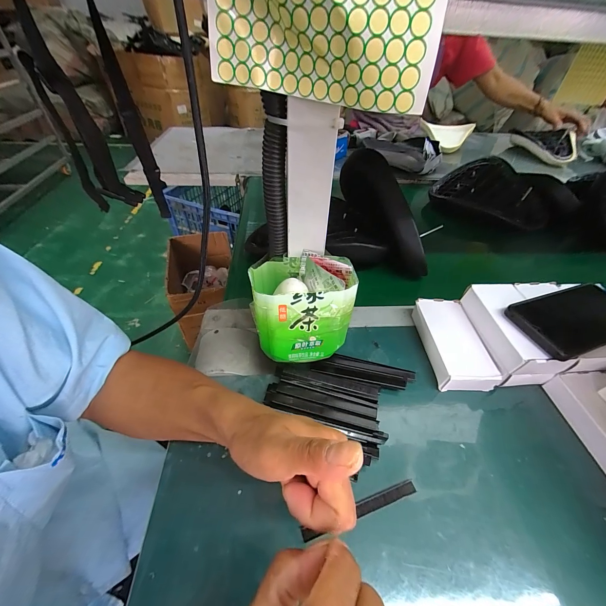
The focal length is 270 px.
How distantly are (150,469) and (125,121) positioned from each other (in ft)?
1.824

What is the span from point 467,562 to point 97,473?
0.416m

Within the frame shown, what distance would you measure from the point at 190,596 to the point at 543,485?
12.92 inches

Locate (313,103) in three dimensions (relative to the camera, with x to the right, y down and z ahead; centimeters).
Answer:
(0.7, -14.1, 19.2)

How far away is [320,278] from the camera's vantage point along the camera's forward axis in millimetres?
272

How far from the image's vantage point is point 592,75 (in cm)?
74.9

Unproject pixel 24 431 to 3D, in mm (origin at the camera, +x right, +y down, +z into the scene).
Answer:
(-228, 105, 222)

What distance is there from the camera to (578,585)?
218 millimetres

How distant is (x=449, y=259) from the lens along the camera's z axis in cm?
57.7

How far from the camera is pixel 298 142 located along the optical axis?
221 mm

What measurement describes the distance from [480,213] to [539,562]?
2.178 ft

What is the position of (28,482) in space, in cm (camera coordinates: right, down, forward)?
(-21.7, 14.3, 21.6)

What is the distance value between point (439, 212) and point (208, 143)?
764 mm

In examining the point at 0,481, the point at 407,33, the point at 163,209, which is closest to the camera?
the point at 407,33

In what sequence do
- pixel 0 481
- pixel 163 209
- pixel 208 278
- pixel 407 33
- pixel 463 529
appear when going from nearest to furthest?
1. pixel 407 33
2. pixel 0 481
3. pixel 463 529
4. pixel 163 209
5. pixel 208 278

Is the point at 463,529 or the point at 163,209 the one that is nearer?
the point at 463,529

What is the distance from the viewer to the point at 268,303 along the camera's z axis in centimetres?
25.1

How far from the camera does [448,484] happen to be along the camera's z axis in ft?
0.853

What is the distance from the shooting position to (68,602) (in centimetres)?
27.1

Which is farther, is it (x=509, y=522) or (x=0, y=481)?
(x=509, y=522)

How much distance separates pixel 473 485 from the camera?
26.1 centimetres

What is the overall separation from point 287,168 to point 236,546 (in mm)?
324
